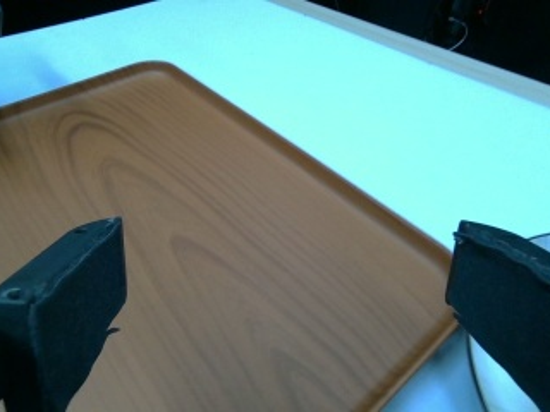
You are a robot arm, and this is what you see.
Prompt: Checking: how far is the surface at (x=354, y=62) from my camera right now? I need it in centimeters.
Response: About 42.9 centimeters.

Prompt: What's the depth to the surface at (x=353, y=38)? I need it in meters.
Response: About 0.478 meters.

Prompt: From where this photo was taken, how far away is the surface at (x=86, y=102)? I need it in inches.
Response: About 14.1 inches.

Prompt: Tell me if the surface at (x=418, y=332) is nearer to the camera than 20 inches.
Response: Yes.

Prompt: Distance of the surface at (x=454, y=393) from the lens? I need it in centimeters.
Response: About 18.2 centimeters.

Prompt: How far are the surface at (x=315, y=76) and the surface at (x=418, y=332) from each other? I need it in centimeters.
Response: About 29.3 centimeters.

